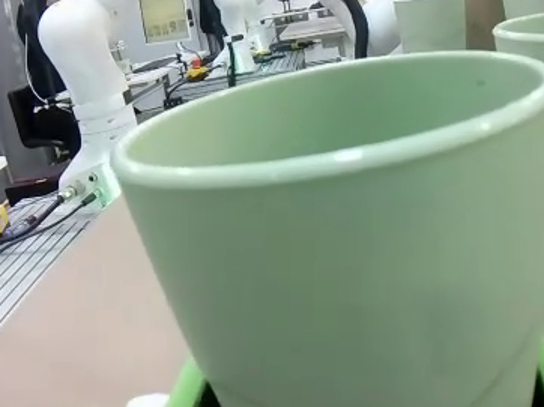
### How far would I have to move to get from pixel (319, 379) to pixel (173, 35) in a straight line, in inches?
Around 135.3 inches.

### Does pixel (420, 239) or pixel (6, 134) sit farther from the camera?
Pixel (6, 134).

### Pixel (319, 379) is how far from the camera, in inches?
Around 2.9 inches.

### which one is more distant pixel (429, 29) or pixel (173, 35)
Pixel (173, 35).

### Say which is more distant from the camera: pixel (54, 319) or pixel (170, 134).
Pixel (54, 319).

